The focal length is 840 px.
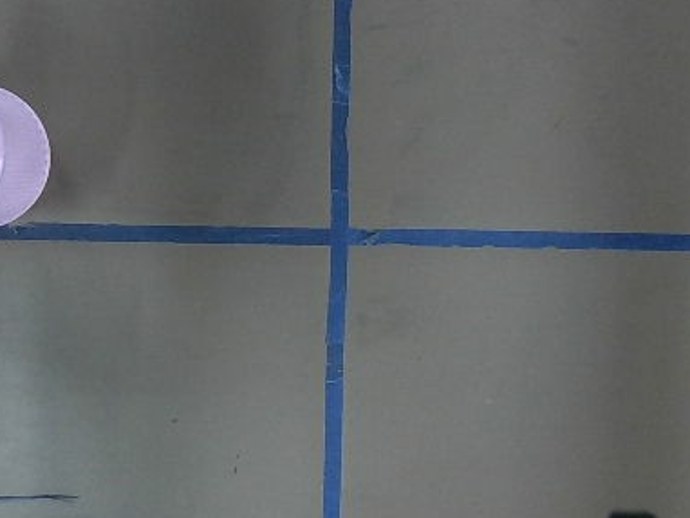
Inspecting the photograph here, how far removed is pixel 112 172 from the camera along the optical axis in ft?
1.551

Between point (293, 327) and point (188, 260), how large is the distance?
2.85 inches

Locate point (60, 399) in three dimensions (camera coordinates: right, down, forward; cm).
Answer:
(-16.6, 8.2, 48.2)

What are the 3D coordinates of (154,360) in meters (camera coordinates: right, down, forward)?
(-0.111, 0.059, 0.485)

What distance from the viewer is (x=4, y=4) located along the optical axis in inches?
18.06

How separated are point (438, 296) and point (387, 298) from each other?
3.0 centimetres

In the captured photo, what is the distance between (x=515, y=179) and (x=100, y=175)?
0.240 m

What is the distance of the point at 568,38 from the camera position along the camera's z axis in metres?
0.489

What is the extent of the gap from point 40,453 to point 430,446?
229mm

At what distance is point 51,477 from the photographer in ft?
1.594

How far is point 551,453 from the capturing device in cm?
51.1

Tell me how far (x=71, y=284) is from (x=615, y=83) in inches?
13.17

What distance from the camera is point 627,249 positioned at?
1.652 feet

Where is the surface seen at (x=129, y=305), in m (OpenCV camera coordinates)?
(-0.125, 0.027, 0.481)

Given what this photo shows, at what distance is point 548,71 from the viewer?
490 mm

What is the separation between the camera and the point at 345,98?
0.481 m

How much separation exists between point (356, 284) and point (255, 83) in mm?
130

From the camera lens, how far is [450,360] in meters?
0.500
